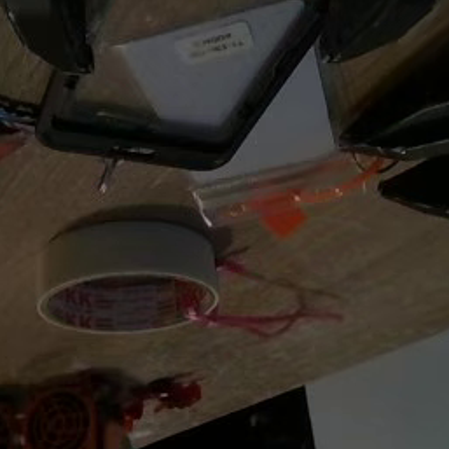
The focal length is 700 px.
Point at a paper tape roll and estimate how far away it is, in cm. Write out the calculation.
Location: (105, 273)
Edge pixels: (41, 276), (217, 276)
Size in the image = 217 - 41 = 176 px
Physical size ≈ 8.9 cm
Depth = focal length × physical size / size in the image = 700 × 8.9 / 176 = 35.4 cm
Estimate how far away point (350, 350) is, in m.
0.555
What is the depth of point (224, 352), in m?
0.522
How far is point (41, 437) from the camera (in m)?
0.532
